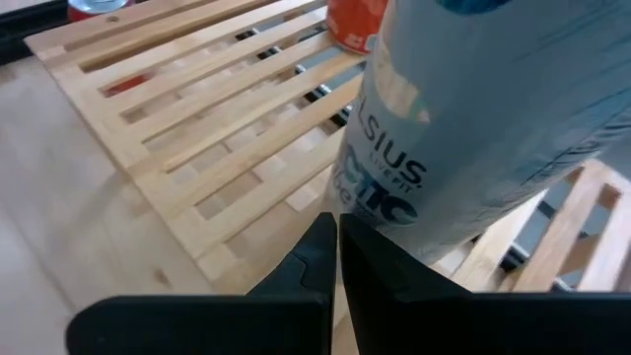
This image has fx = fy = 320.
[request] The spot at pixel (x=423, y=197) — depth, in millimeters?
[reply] Somewhere near 90 millimeters.
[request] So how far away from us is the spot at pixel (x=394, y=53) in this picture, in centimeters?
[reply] 7.2 centimeters or so.
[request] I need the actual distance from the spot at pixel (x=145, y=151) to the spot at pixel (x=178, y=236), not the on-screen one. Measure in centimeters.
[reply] 5.8 centimeters or so.
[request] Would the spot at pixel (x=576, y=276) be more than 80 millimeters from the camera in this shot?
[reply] Yes.
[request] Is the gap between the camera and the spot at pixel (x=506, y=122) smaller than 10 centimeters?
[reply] Yes.
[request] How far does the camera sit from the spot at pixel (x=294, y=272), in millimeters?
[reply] About 65 millimeters from the camera.
